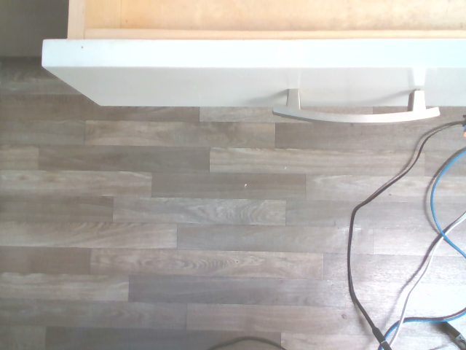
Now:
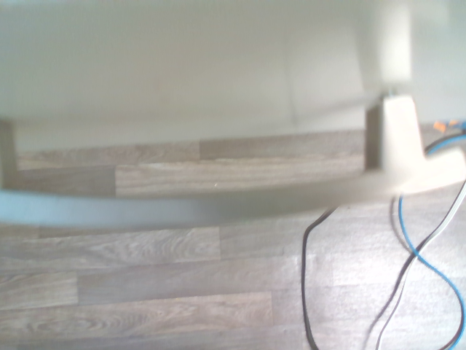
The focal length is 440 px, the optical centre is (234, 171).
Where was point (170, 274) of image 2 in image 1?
[246, 233]
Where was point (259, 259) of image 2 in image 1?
[315, 228]
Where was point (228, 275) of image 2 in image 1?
[291, 238]
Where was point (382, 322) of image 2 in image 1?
[411, 286]
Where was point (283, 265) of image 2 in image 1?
[334, 234]
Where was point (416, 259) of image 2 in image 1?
[442, 239]
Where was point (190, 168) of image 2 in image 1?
[266, 153]
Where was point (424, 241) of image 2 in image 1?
[450, 225]
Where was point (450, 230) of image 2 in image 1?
out of view
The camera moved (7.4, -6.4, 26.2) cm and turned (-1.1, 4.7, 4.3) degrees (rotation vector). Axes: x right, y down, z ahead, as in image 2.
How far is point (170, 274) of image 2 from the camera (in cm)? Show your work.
In image 1: (246, 233)
Lens distortion: small
Without the rotation = (246, 233) rotated by (1.1, -4.7, -4.3) degrees = (214, 225)
Shift in y = 225 - 274 = -49 px
Pixels from centre = 225 - 171 = 54 px
Depth = (focal length * move down - pixels from centre * move ahead) / shift = (440 * (-6.4) - 54 * 26.2) / (-49) = (-2816 - 1414.8) / (-49) = -4230.8 / (-49) = 86.3 cm
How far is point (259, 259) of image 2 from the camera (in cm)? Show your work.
In image 1: (315, 228)
Lens distortion: small
Without the rotation = (315, 228) rotated by (1.1, -4.7, -4.3) degrees = (282, 214)
Shift in y = 214 - 259 = -45 px
Pixels from centre = 214 - 171 = 43 px
Depth = (focal length * move down - pixels from centre * move ahead) / shift = (440 * (-6.4) - 43 * 26.2) / (-45) = (-2816 - 1126.6) / (-45) = -3942.6 / (-45) = 87.6 cm
